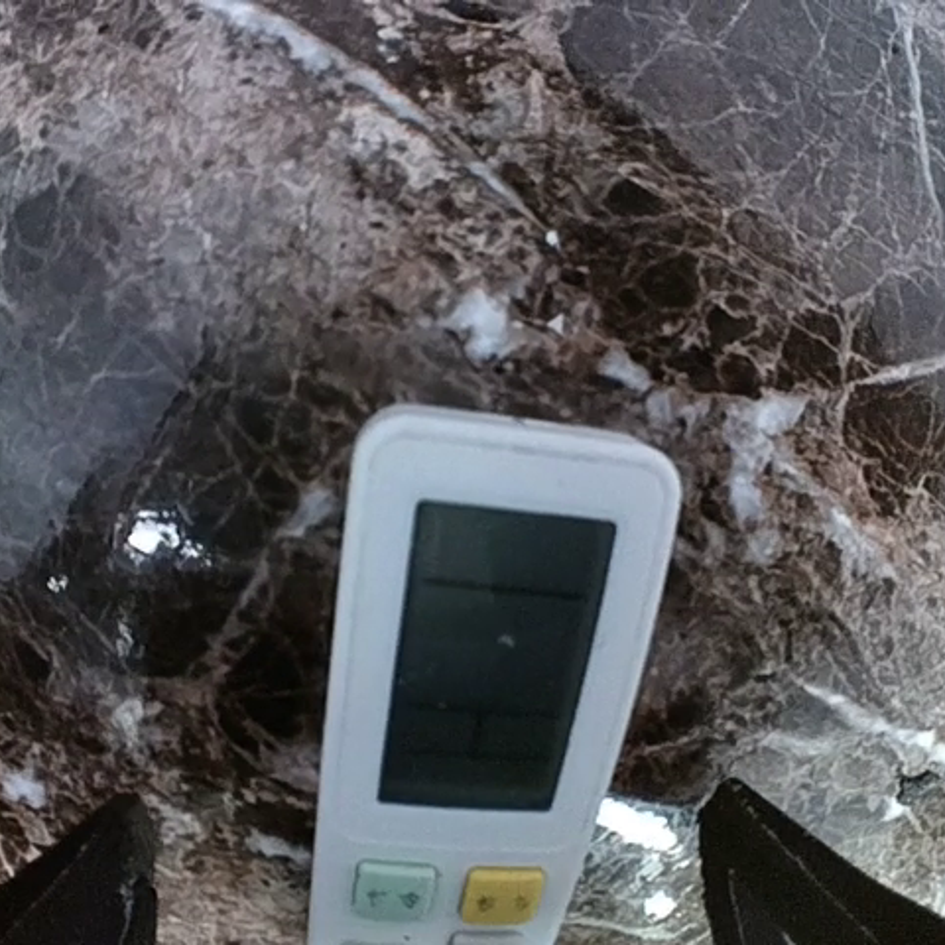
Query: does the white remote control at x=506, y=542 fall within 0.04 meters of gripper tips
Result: no
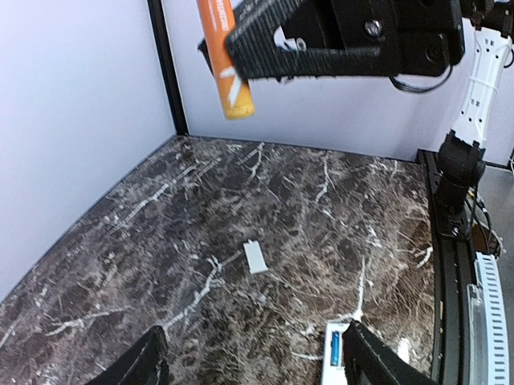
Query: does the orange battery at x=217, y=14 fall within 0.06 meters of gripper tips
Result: no
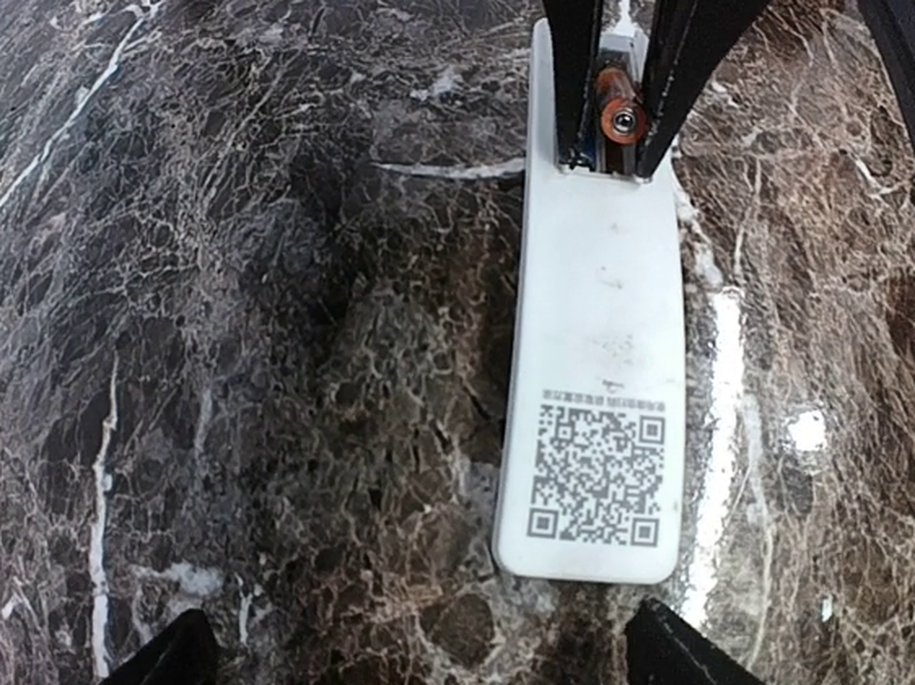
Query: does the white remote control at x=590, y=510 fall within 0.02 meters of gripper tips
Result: no
